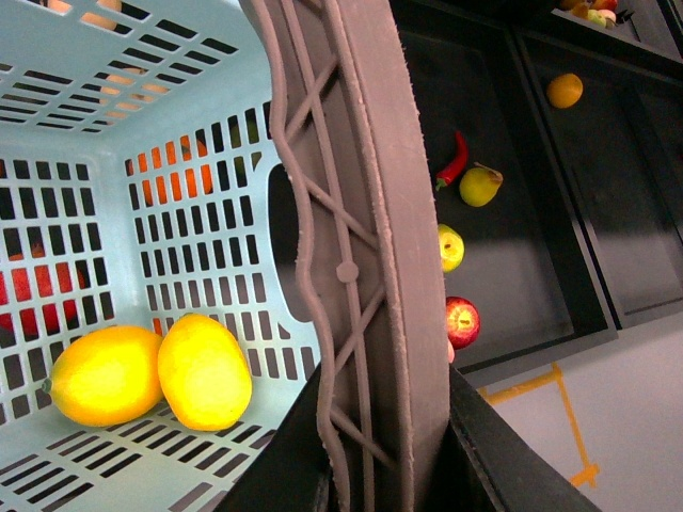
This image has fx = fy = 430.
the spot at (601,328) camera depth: 32.9 inches
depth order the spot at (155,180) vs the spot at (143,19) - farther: the spot at (155,180)
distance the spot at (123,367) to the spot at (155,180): 5.4 inches
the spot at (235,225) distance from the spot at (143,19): 5.4 inches
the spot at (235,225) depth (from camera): 12.0 inches
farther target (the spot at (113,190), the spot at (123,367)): the spot at (113,190)
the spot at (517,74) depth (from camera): 38.2 inches
